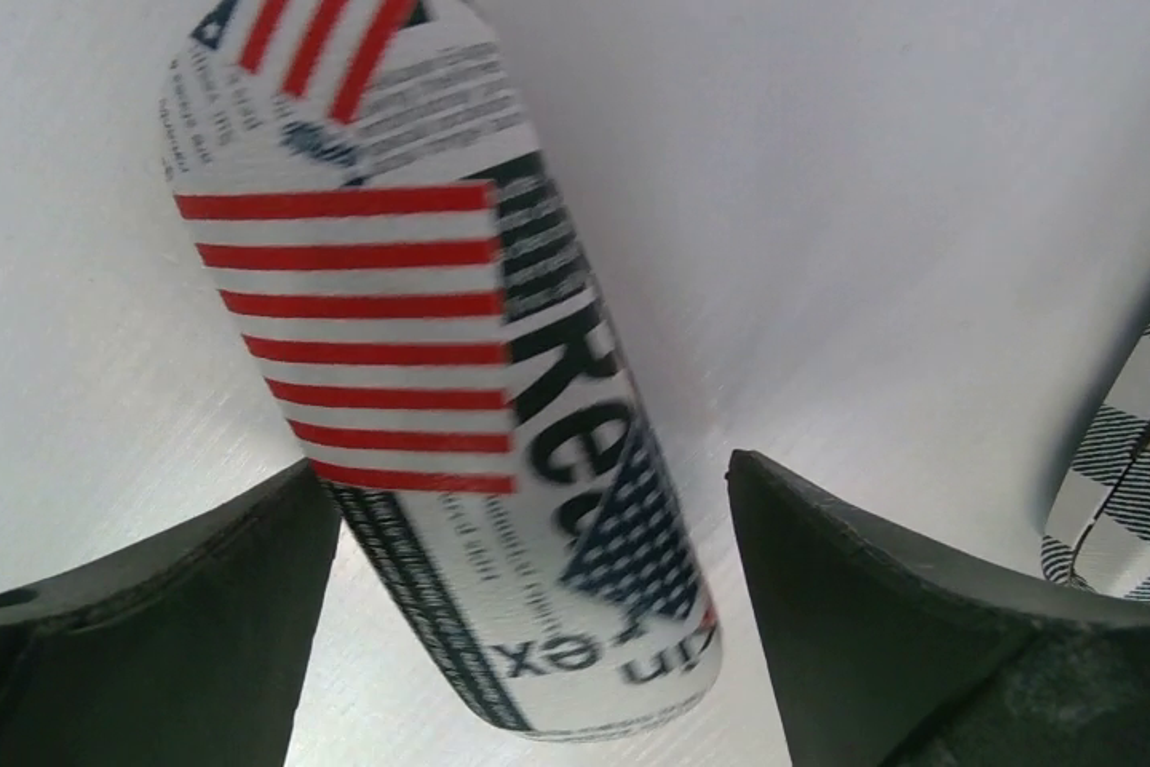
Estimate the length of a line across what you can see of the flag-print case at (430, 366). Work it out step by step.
Actual size: about 5.6 cm
Edges: (289, 424), (599, 297)
Size in pixels = sqrt((599 - 289)^2 + (424 - 297)^2) = 335 px
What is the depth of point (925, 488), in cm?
16.9
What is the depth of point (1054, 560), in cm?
15.9
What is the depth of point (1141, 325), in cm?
15.7
